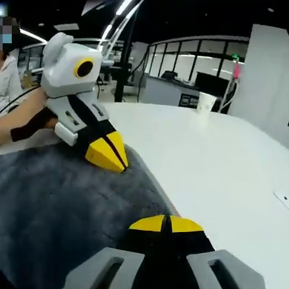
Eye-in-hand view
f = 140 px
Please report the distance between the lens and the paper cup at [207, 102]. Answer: approximately 47.8 cm
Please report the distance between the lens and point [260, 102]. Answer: approximately 161.4 cm
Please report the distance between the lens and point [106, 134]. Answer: approximately 16.5 cm
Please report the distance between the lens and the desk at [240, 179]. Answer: approximately 18.4 cm
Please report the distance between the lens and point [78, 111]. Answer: approximately 16.5 cm
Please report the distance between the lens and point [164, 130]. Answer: approximately 29.6 cm
